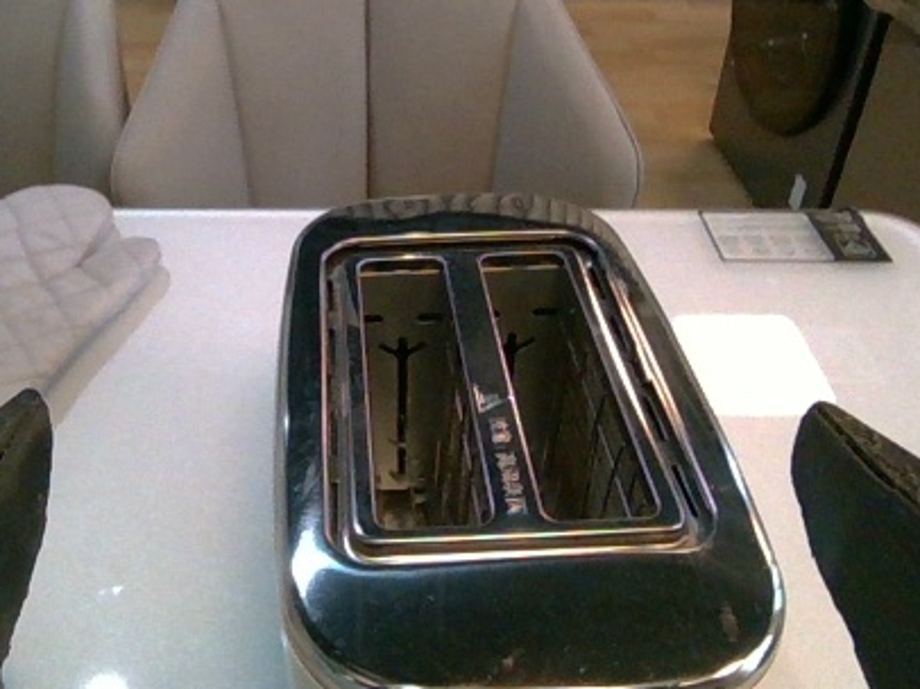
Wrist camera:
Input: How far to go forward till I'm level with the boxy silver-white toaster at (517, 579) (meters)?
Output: 0.100 m
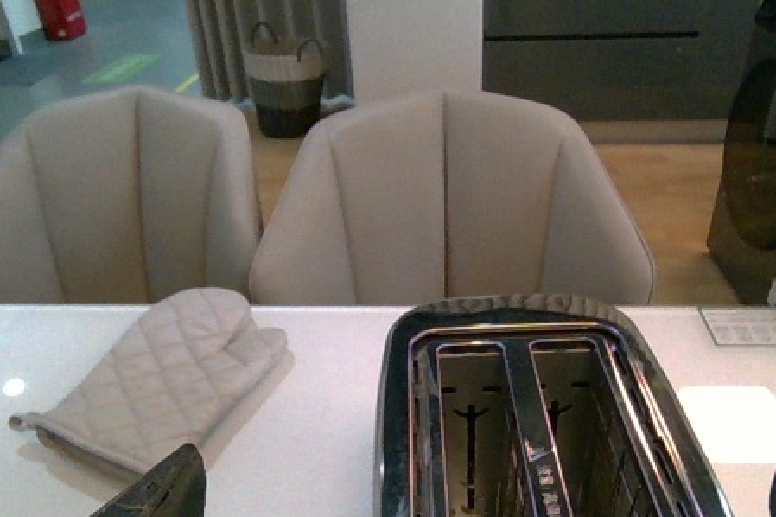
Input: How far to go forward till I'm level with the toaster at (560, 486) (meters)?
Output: 0.153 m
